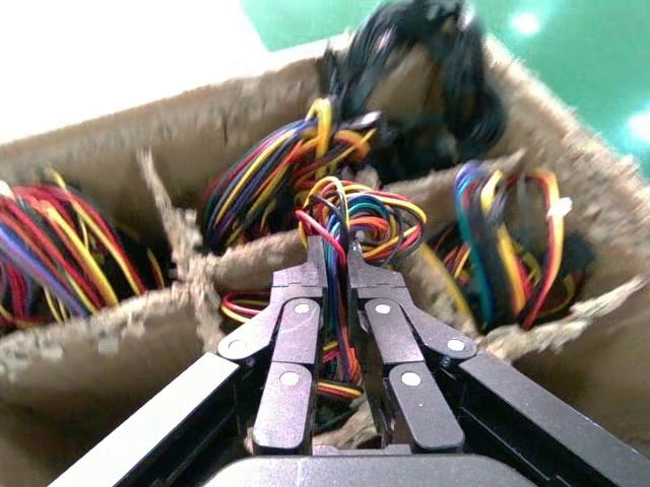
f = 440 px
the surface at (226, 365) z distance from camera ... 3.6 in.
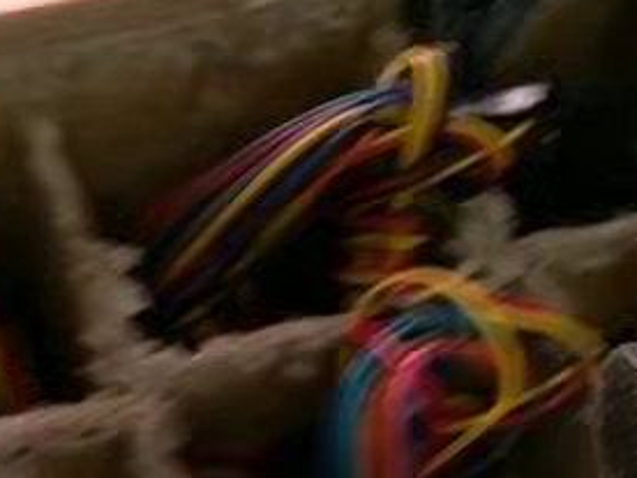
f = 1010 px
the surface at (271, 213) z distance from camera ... 9.0 in.
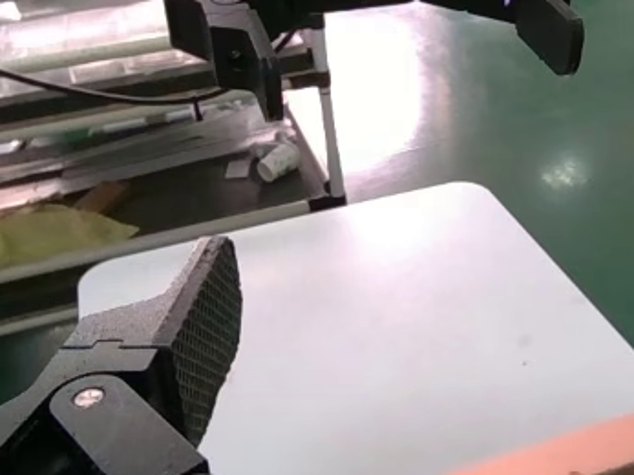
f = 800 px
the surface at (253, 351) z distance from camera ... 36.1 in.
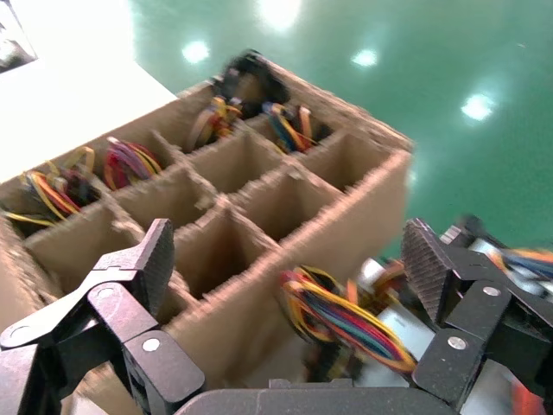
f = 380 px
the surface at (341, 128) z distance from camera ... 18.3 in.
